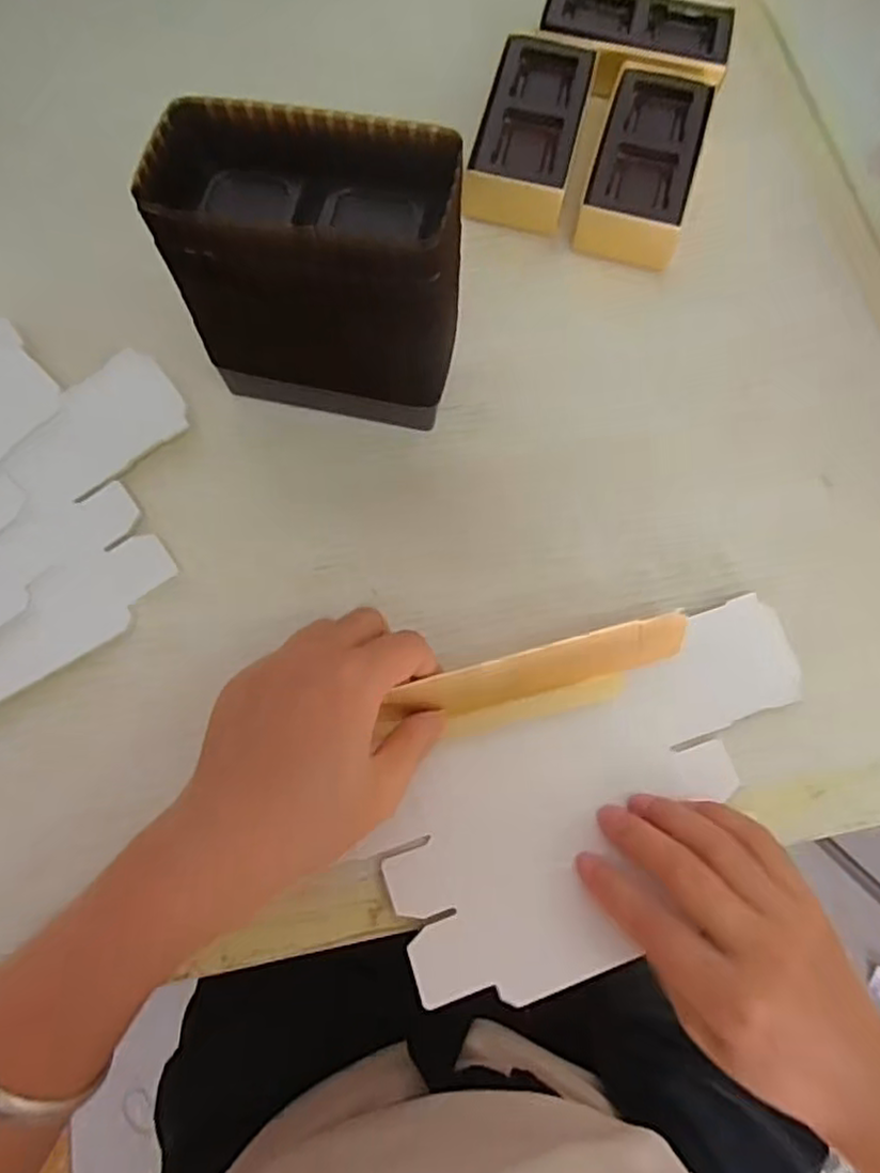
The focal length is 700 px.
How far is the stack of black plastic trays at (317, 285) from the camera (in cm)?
31.3
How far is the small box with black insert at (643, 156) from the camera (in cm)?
40.3
